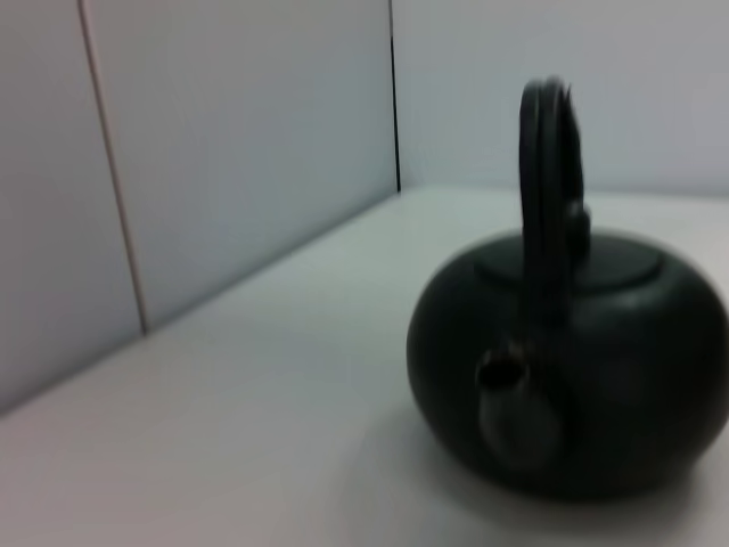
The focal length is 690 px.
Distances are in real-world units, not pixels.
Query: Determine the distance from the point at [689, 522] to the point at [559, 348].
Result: 3.6 inches
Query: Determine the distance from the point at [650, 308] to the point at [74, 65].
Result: 13.1 inches
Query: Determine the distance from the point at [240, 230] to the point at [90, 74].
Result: 6.8 inches
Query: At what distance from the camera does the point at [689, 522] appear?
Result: 10.4 inches
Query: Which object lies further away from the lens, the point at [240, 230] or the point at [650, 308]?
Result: The point at [240, 230]
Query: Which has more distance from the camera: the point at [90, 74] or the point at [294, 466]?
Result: The point at [90, 74]
